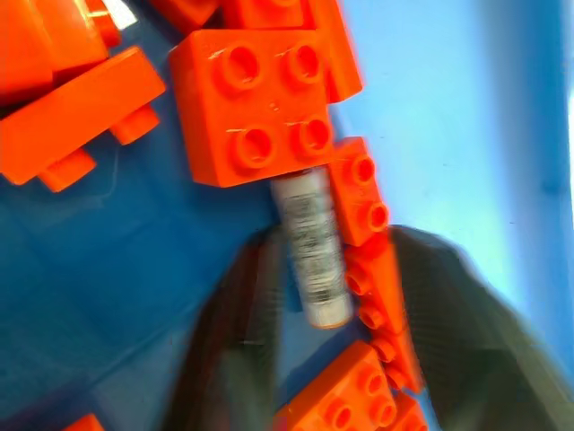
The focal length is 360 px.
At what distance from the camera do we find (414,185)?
13.8cm

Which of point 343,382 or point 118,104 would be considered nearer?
point 118,104

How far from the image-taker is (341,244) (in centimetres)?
11.0

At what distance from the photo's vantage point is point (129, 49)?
0.230 ft

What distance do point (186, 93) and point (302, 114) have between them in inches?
1.08

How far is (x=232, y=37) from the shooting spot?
0.075 m

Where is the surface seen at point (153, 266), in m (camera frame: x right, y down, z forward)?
(-0.032, 0.013, 0.088)

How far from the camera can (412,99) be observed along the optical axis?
13.2 cm

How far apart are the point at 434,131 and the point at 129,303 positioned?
0.411ft

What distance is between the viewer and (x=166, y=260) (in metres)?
0.090

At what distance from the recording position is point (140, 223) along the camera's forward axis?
8.5 centimetres

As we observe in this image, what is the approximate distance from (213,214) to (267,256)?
2.8 cm

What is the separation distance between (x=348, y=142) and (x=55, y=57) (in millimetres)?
73

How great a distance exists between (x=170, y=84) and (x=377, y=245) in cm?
7.3

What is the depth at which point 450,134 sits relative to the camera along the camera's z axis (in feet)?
0.483

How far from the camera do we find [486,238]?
170mm

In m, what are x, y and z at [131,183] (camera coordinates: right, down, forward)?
(-0.035, -0.007, 0.082)

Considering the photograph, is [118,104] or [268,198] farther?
[268,198]

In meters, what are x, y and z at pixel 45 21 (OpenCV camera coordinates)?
(-0.042, -0.034, 0.061)

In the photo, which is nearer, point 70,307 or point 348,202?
point 70,307
